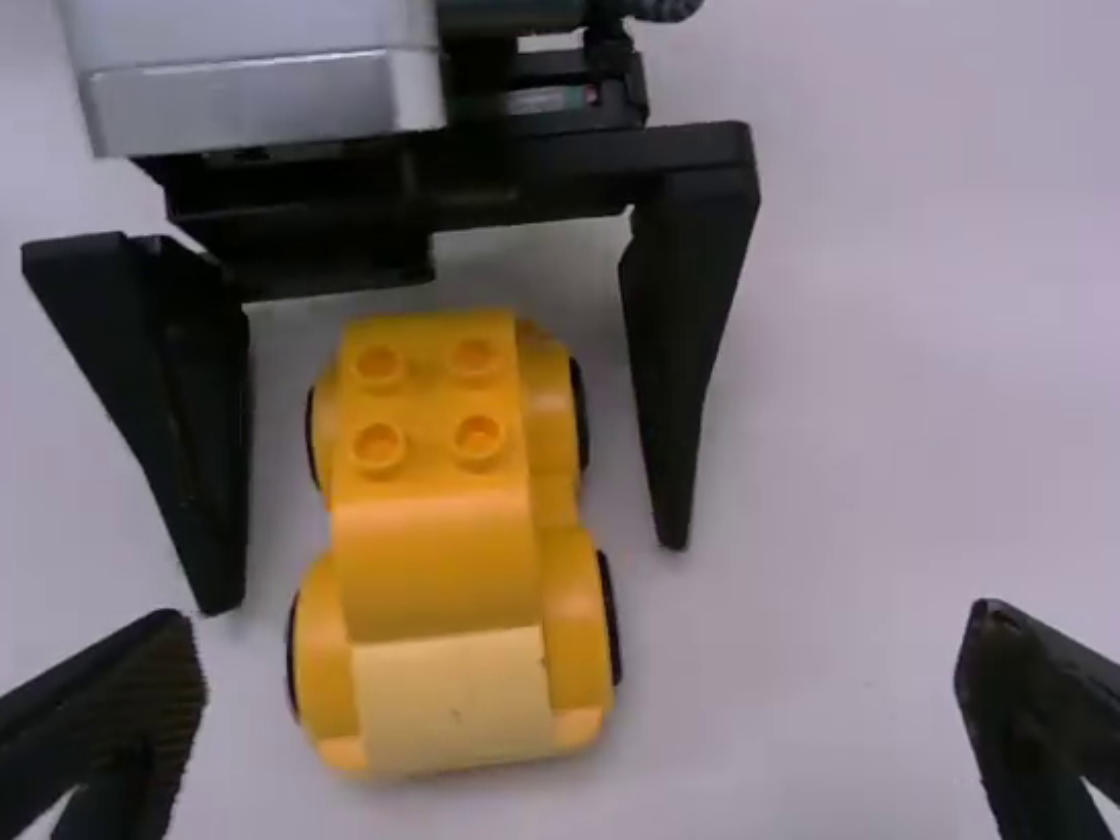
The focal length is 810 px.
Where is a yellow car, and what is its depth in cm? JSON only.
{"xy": [437, 556], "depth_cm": 13.0}
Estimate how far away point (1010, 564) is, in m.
0.182
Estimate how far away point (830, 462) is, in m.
0.198
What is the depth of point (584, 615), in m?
0.138
